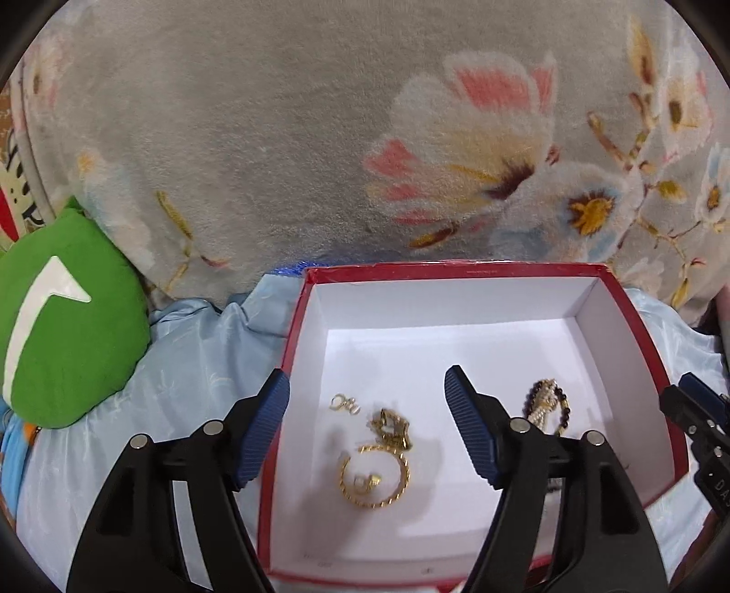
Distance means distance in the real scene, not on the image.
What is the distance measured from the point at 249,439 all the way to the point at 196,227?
0.278 m

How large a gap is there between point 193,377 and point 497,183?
379mm

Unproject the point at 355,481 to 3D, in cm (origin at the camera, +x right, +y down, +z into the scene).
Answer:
(-0.8, 15.5, 19.9)

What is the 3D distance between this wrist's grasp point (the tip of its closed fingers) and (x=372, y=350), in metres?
0.164

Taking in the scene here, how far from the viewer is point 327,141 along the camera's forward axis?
0.213 metres

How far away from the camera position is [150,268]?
0.307 metres

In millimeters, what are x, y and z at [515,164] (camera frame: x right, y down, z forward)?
(141, -123, 215)

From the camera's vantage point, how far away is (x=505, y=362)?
266mm

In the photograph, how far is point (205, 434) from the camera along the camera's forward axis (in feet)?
0.224

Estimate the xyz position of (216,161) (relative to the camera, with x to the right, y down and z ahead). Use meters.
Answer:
(-0.141, -0.128, 0.218)

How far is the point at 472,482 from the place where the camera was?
7.40 inches

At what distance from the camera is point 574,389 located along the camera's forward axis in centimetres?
22.9

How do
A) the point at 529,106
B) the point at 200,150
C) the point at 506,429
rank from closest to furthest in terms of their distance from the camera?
the point at 506,429 → the point at 529,106 → the point at 200,150

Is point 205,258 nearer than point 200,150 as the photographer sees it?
No

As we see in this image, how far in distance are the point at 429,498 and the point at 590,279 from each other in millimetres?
280

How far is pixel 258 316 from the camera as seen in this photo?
31.1cm

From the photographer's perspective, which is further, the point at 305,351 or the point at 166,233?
the point at 166,233

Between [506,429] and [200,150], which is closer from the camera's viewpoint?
[506,429]

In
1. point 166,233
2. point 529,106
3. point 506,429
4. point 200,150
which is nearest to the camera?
point 506,429

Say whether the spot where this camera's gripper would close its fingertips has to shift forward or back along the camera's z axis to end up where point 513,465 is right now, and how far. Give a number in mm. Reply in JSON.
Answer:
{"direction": "back", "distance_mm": 71}

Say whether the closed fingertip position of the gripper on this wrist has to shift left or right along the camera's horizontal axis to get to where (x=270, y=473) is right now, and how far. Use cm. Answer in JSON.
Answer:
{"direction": "left", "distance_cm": 5.6}

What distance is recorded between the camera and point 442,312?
0.937 feet

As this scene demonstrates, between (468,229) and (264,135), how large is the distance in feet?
0.734

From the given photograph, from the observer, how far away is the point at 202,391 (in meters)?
0.252

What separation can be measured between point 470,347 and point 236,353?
0.256 meters

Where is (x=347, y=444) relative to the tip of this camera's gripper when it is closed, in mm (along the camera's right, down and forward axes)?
(-15, 96, 92)

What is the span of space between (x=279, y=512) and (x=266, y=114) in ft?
0.962
